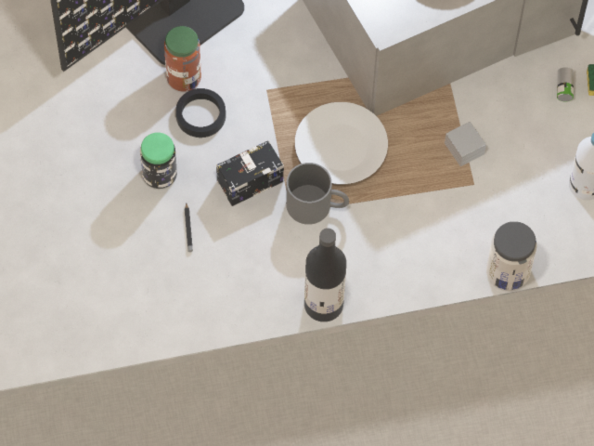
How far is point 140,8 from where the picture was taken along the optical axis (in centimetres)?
451.4

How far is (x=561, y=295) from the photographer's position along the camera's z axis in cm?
521.6

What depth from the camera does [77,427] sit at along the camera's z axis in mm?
5057

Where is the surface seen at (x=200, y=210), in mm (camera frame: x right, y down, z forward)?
(-188, -25, 4467)

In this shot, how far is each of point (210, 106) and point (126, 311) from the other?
0.475m

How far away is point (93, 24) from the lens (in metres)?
4.424

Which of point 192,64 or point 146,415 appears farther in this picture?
point 146,415

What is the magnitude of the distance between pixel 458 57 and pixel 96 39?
0.715 meters

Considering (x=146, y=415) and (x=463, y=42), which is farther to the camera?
(x=146, y=415)

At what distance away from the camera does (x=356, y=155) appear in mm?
4521

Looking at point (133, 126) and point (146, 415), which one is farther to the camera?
point (146, 415)

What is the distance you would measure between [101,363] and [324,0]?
851 millimetres

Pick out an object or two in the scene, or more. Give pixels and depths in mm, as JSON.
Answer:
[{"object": "jar", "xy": [511, 255], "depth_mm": 4277}, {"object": "pencil", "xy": [188, 229], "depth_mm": 4439}]

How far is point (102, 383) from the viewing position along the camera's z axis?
5.105m

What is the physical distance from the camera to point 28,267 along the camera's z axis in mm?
4408

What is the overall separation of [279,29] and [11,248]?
2.360 feet

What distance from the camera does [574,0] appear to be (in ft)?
14.828

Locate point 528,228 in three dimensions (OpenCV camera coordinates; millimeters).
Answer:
(437, 10, 4303)
